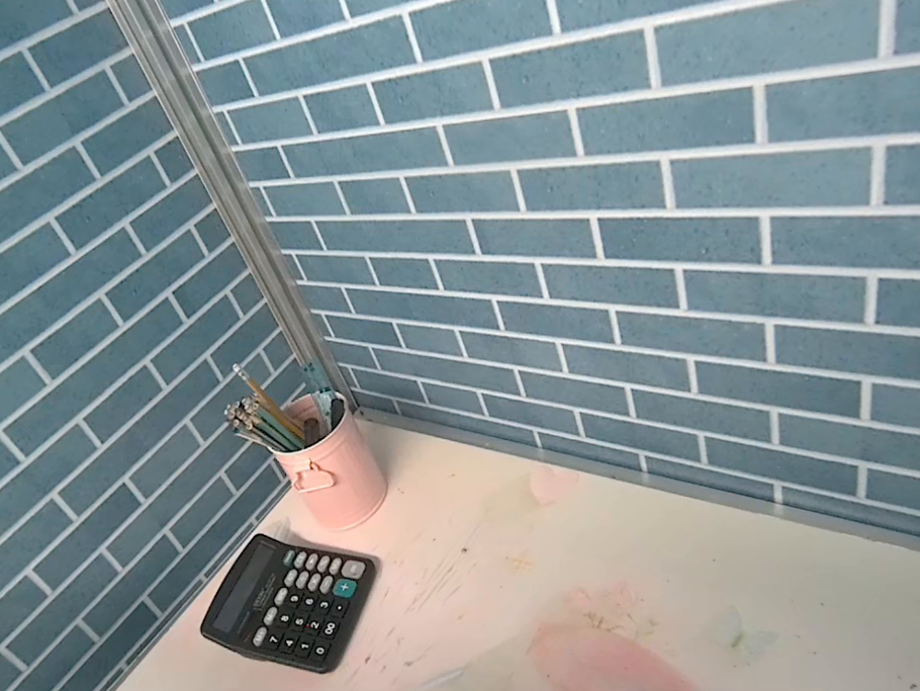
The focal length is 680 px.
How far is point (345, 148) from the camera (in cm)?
64.8
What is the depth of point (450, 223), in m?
0.628
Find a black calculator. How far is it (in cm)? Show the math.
Pixel: (283, 613)
Opposite edges: (273, 661), (300, 546)
Apparent size = sqrt((300 - 273)**2 + (661 - 546)**2) = 118 px
Physical size ~ 11.4 cm
Depth = focal length * physical size / apparent size = 680 * 11.4 / 118 = 65.7 cm
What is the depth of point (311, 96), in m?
0.631
